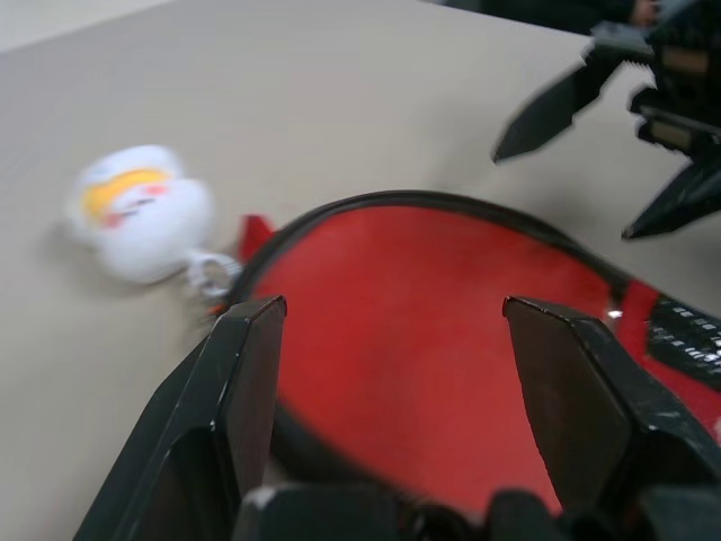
how far behind pixel (622, 358), depth-wise, is the plush charm at (141, 213)?
12.1 centimetres.

distance camera pixel (184, 253)
20.1 centimetres.

quick check: pixel (644, 292) or pixel (519, 356) closer to cam?
Pixel (519, 356).

Please report the distance between the lens and pixel (105, 223).
18.8 centimetres.

In this picture, how far from the camera is pixel (337, 224)?
21.4 centimetres.

What's the distance to pixel (665, 364) from the camera position?
17.9 centimetres.

Measure the straight-line distance from pixel (105, 223) to the plush charm at (141, 213).
1.6 centimetres.

